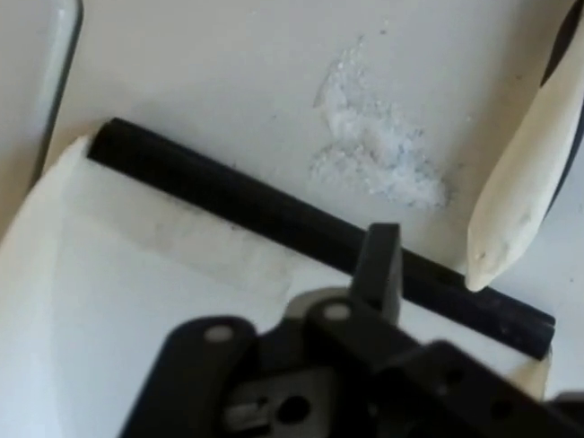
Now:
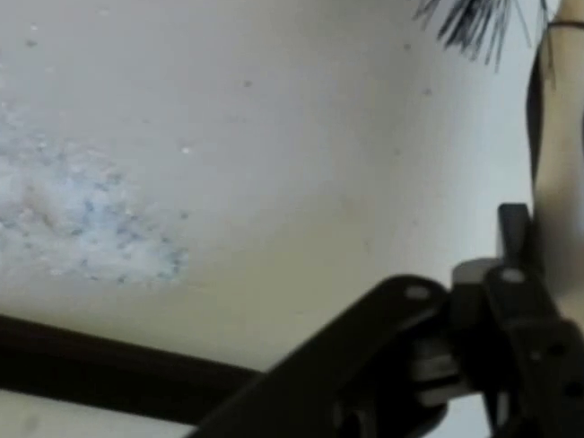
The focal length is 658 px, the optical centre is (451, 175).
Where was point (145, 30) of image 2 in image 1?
[458, 30]
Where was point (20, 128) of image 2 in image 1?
[366, 90]
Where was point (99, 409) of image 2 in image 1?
hidden
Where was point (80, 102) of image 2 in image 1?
[407, 76]
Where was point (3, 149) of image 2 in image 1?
[353, 102]
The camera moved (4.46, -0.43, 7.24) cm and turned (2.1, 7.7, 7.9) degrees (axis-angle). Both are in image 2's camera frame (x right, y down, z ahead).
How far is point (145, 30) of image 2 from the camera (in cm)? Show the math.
In image 1: (458, 30)
Lens distortion: small
Without the rotation = (458, 30) rotated by (-2.1, -7.7, -7.9) degrees = (351, 60)
Parallax in x = 351 - 145 = 206 px
Pixels from centre = 351 - 451 = -100 px
Depth = (focal length · move right - pixels from centre · move ahead) / parallax = (658 · 4.46 - (-100) · 7.24) / 206 = (2934.68 - (-724)) / 206 = 3658.68 / 206 = 17.8 cm
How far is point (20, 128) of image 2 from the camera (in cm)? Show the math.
In image 1: (366, 90)
Lens distortion: small
Without the rotation = (366, 90) rotated by (-2.1, -7.7, -7.9) degrees = (265, 131)
Parallax in x = 265 - 20 = 245 px
Pixels from centre = 265 - 451 = -186 px
Depth = (focal length · move right - pixels from centre · move ahead) / parallax = (658 · 4.46 - (-186) · 7.24) / 245 = (2934.68 - (-1346.64)) / 245 = 4281.32 / 245 = 17.5 cm
